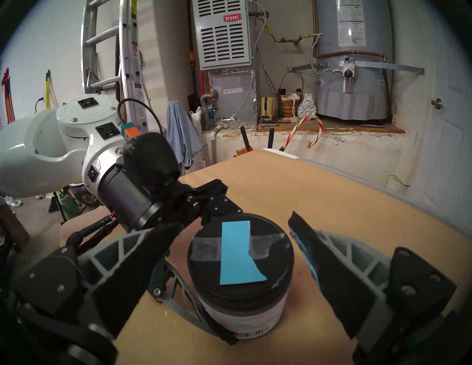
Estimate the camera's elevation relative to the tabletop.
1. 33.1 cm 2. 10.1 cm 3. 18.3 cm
3.
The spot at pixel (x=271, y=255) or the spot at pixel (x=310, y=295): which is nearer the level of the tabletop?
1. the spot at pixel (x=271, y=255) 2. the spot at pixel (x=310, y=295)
2.
